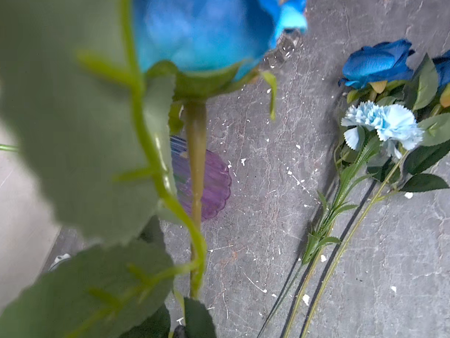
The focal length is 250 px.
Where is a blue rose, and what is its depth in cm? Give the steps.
Location: (379, 63)
Edges: (372, 46), (379, 81)
Apparent size = √((379 − 372)² + (81 − 46)²) = 36 px
Physical size ≈ 3.9 cm
Distance from the camera = focal length × physical size ÷ apparent size = 250 × 3.9 ÷ 36 = 27.1 cm
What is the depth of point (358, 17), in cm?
34.1
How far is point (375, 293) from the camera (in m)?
0.275
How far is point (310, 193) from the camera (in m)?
0.330
